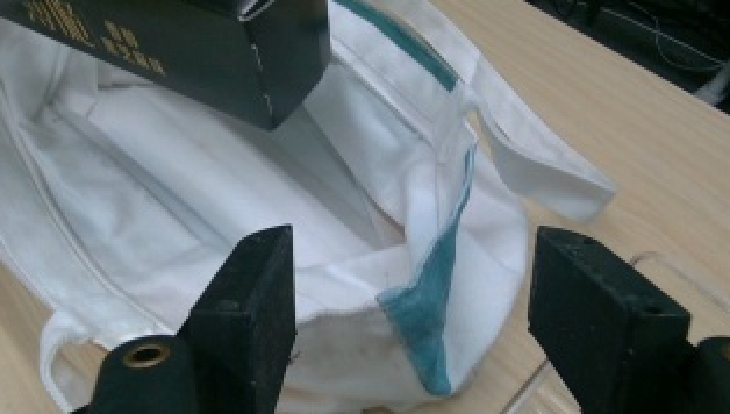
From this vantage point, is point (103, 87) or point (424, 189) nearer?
point (424, 189)

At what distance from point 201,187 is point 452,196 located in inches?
6.31

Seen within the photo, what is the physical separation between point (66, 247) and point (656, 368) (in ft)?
0.792

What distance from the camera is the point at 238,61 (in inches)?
6.83

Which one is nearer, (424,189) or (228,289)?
(228,289)

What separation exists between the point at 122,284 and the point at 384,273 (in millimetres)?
120

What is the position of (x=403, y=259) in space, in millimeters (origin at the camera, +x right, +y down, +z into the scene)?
(17, 23, 224)

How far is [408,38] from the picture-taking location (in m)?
0.259

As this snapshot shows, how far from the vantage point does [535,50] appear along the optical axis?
1.420 feet

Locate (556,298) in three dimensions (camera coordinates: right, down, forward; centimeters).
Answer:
(3.4, 1.6, 8.8)

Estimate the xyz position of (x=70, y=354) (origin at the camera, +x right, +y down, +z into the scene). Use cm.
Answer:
(-13.6, 6.8, 22.9)

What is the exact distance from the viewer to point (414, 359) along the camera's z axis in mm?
162

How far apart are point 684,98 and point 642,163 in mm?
102

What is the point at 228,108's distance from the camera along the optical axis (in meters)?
0.199

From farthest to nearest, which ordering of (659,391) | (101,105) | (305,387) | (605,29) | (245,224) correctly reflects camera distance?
(605,29) > (101,105) > (245,224) > (305,387) > (659,391)

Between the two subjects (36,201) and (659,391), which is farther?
(36,201)

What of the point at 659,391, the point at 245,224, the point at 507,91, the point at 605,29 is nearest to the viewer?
the point at 659,391

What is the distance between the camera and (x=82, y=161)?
0.890 feet

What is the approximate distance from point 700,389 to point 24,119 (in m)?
0.320

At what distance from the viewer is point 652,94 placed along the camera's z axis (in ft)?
1.341

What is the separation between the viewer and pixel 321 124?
301mm

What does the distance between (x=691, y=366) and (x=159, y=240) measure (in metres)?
0.239

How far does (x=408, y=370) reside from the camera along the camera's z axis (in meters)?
0.167
